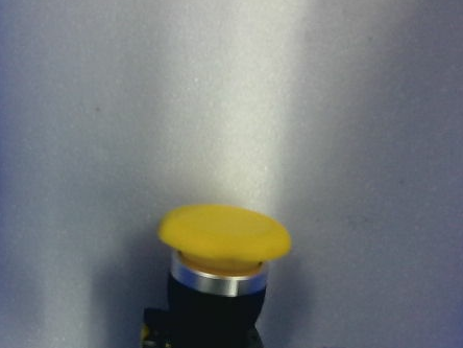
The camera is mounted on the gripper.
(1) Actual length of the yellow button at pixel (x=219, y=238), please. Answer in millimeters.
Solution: 40
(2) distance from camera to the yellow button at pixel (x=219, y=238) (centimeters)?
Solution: 13.9
